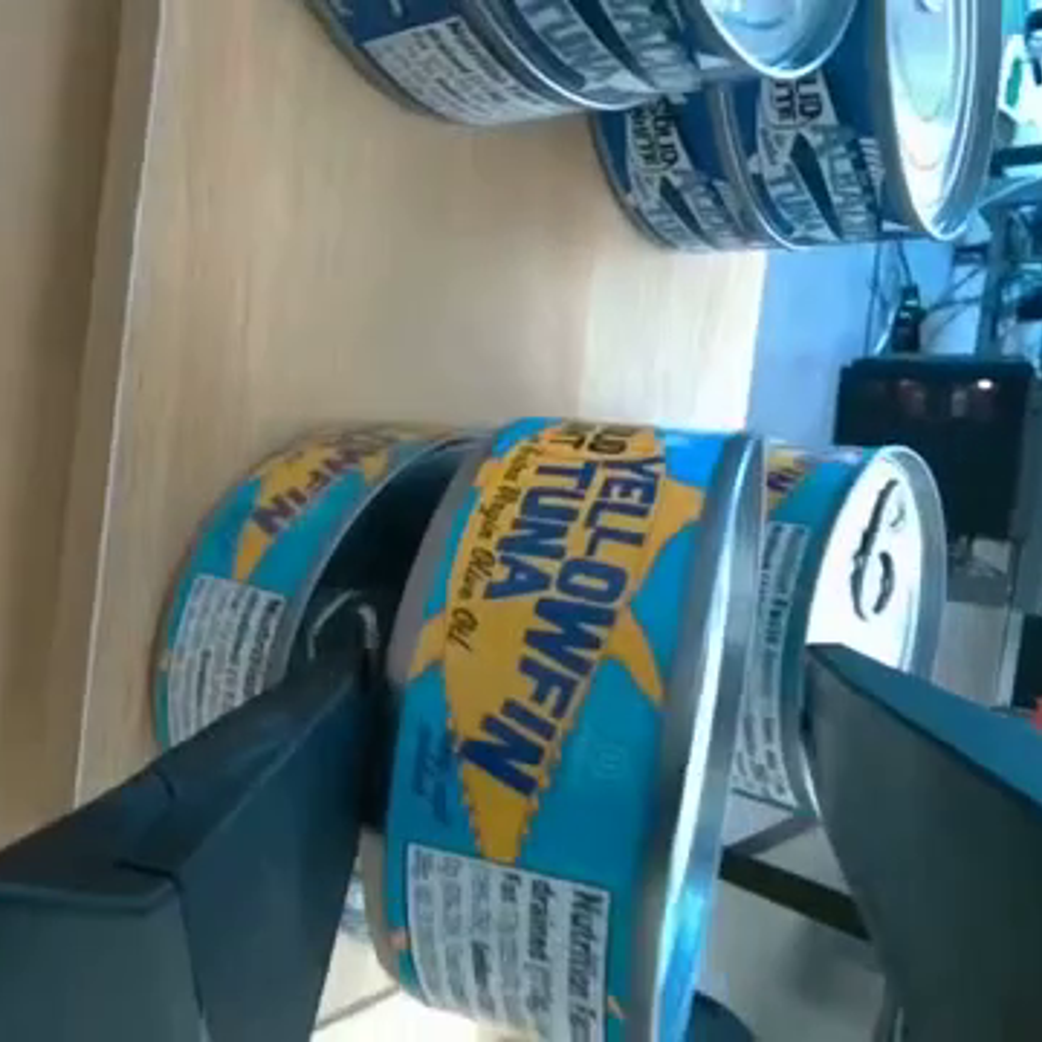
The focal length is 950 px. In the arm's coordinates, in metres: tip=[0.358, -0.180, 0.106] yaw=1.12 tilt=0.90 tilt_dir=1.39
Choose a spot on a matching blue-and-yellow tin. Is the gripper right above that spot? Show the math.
Matching blue-and-yellow tin: at (247, 591)
Where the gripper would land: (101, 563)
Error right in the picture ≈ -0.012 m (as if seen from straight overhead; perspective puts the point's pixel right of the landing spot)
Error up in the picture ≈ 0.006 m (as if seen from straight overhead; perspective puts the point's pixel below the landing spot)
Picture right, in the arm's axes = (cos(yaw), sin(yaw)) = (cos(1.12), sin(1.12)) = (0.436, 0.900)
Picture up, in the arm's axes = (-sin(yaw), cos(yaw)) = (-0.900, 0.436)
Move = error right × picture right + error up × picture up = -0.012 × (0.436, 0.900) + 0.006 × (-0.900, 0.436) = (-0.011, -0.008) m
Goal = tip + move = (0.358, -0.180) + (-0.011, -0.008) = (0.347, -0.188) m
Distance to move = √((-0.011)² + (-0.008)²) = 0.014 m
Lined up (within 0.02 m)? 0.014 < 0.02, so yes
